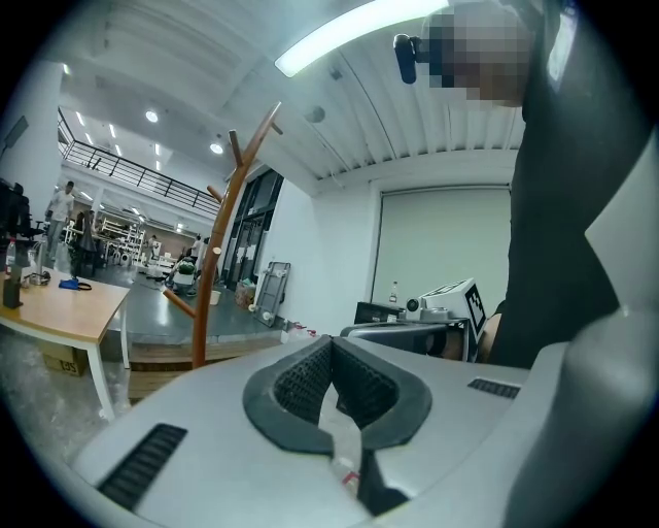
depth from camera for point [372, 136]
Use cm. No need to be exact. 154 centimetres
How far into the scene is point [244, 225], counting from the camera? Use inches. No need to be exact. 180 inches
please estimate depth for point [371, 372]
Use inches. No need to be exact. 3 inches
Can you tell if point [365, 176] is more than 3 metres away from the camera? no
